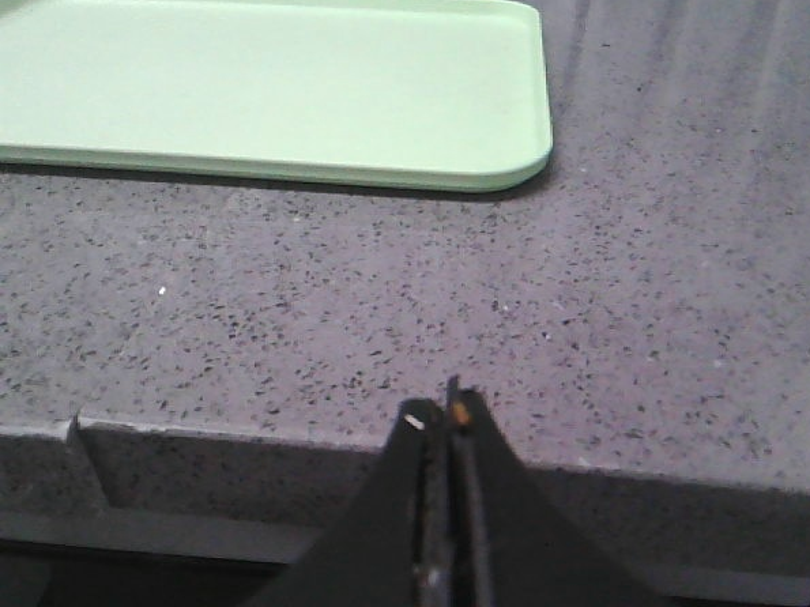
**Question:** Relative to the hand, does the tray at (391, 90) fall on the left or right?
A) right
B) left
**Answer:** B

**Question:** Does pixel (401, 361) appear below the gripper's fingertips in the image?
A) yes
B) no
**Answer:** B

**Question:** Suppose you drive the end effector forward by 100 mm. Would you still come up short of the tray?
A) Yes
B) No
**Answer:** A

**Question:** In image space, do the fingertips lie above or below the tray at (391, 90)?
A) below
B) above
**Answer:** A

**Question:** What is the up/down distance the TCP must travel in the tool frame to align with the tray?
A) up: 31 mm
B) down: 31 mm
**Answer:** A

